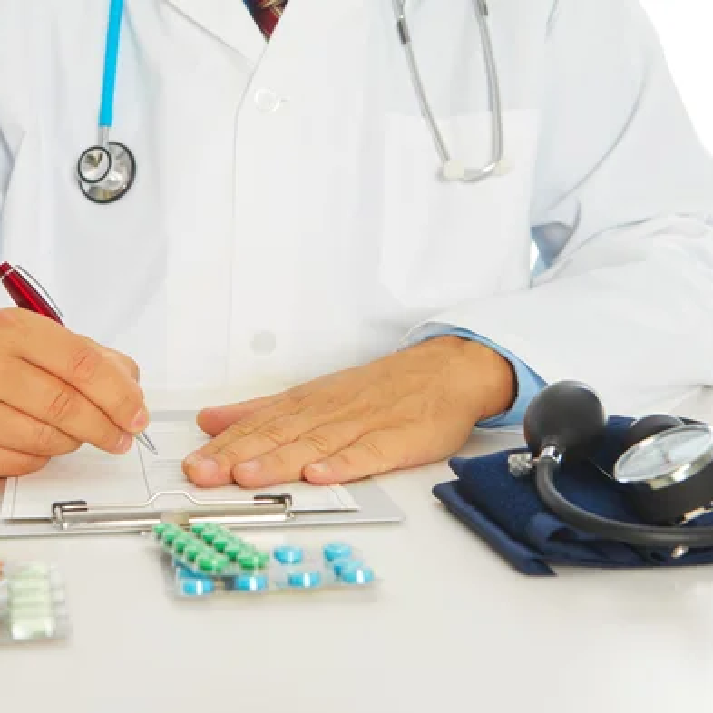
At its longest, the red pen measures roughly 13.7 centimetres.
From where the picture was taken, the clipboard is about 98.6 centimetres away.
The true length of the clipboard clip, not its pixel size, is 12.2 centimetres.
